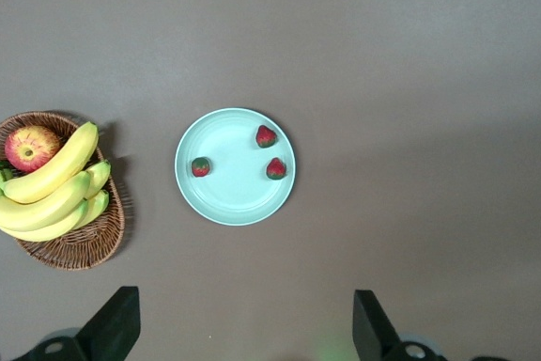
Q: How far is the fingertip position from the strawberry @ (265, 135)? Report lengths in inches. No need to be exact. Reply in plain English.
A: The straight-line distance between the gripper tips and the strawberry @ (265, 135) is 17 inches.
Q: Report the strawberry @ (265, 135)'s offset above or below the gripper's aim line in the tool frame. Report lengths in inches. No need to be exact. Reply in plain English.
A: For the arm to point straight at the strawberry @ (265, 135), its up/down shift in the gripper's own frame is 3 inches up.
